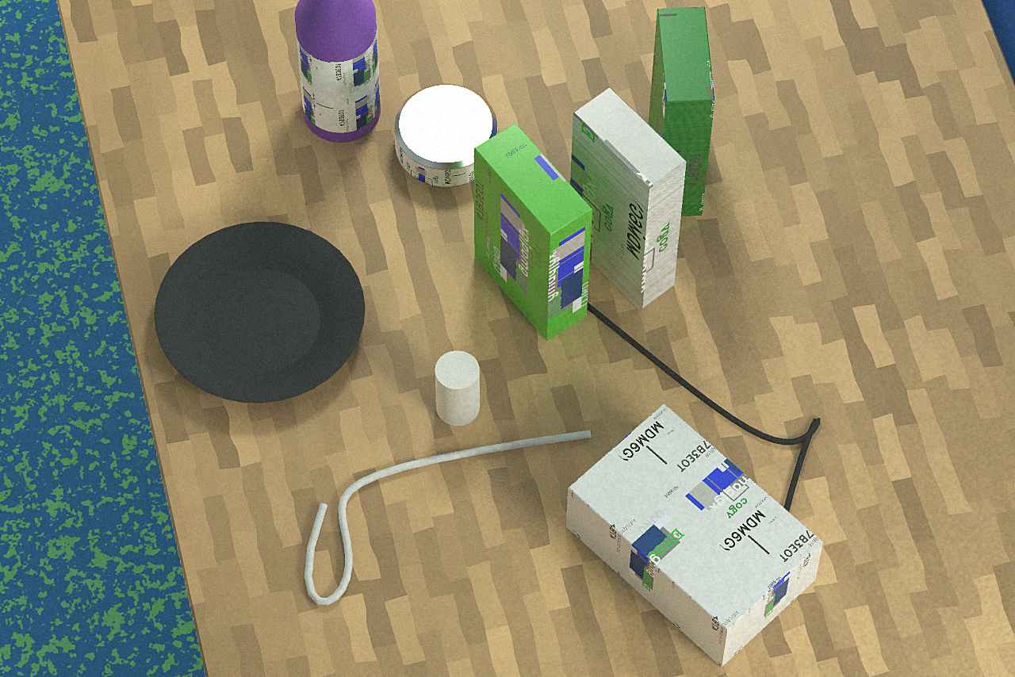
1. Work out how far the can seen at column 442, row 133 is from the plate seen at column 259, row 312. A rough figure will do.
0.2 meters
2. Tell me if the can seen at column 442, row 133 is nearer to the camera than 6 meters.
yes
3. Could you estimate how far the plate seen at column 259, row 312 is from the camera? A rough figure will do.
2.6 meters
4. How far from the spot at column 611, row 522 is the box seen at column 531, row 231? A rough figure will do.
0.2 meters
